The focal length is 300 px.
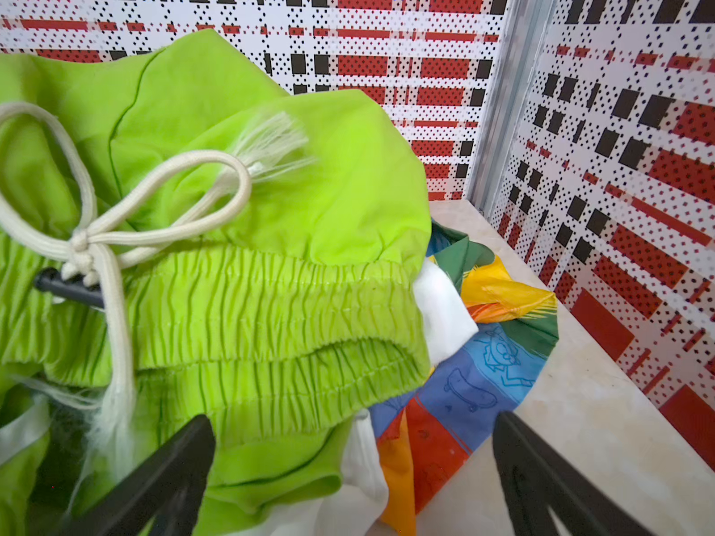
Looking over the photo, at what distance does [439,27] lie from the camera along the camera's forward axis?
0.384 m

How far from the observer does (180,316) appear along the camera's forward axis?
0.354 feet

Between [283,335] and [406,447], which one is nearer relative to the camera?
[283,335]

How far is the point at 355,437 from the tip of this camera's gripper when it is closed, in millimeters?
76

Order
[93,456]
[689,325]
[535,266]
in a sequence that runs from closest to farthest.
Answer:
[93,456], [689,325], [535,266]

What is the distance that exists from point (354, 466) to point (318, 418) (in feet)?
0.215

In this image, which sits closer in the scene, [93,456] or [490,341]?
[93,456]

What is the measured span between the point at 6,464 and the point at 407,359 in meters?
0.128

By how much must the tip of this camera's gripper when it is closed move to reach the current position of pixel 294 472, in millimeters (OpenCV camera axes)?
(-23, 25, 22)

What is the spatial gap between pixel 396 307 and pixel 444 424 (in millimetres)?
136

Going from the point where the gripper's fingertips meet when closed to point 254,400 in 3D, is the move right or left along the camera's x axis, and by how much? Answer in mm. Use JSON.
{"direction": "left", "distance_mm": 36}

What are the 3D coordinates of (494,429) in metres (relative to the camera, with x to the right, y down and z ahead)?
(0.042, 0.047, 0.094)

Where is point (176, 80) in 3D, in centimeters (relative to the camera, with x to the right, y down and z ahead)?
(-9.5, -9.3, 15.6)

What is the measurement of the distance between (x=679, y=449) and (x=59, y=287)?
1.132 ft

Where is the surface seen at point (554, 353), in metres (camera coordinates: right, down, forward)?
(0.168, 0.068, 0.259)

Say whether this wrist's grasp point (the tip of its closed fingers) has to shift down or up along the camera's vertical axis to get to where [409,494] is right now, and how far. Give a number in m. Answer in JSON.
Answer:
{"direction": "down", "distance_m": 0.066}

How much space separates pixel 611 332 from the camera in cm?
31.1

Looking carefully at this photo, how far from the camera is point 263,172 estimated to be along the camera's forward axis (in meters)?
0.128

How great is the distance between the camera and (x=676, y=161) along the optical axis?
0.244 meters

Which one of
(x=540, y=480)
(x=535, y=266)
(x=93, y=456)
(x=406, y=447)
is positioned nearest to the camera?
(x=540, y=480)

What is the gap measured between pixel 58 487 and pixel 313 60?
0.441 m

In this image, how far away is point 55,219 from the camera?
0.117 metres

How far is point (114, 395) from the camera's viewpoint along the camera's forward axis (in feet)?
0.319

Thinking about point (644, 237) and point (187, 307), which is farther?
point (644, 237)

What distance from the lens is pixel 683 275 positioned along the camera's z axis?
9.64 inches

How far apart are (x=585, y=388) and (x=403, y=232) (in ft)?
0.652

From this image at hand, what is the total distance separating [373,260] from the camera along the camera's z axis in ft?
0.470
